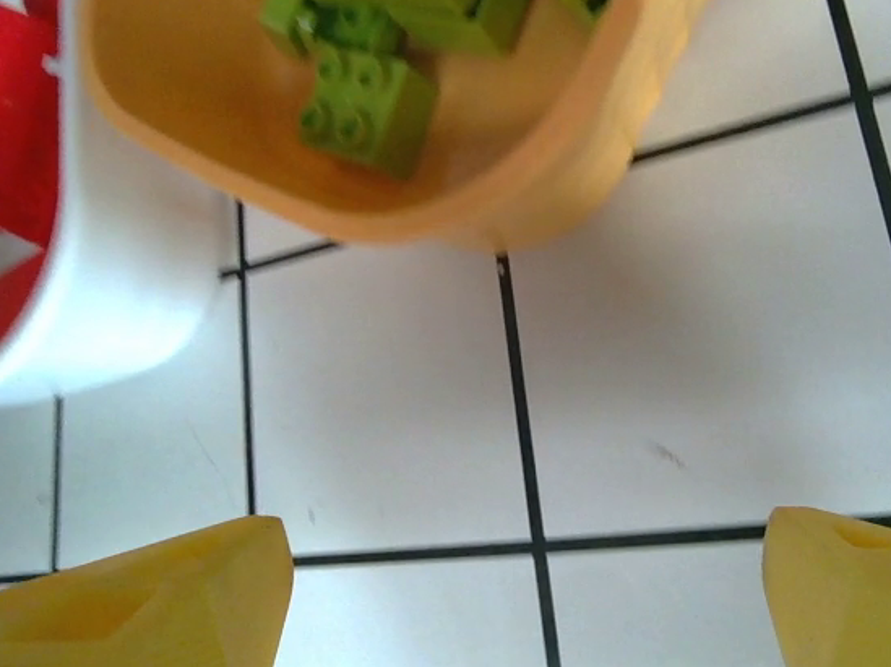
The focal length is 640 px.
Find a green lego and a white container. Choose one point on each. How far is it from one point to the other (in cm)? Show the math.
Green lego: at (367, 116), depth ~ 18.6 cm
White container: at (129, 279), depth ~ 18.7 cm
Difference across the image ~ 8.5 cm
Depth difference = 18.7 - 18.6 = 0.1 cm
Straight-line distance = sqrt(difference across the image**2 + depth difference**2) = sqrt(8.5**2 + 0.1**2) = 8.5 cm
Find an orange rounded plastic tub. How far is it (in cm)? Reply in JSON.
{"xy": [154, 68], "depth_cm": 18.8}
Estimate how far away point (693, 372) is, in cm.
16.2
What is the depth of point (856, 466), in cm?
14.5
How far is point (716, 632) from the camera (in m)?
0.151
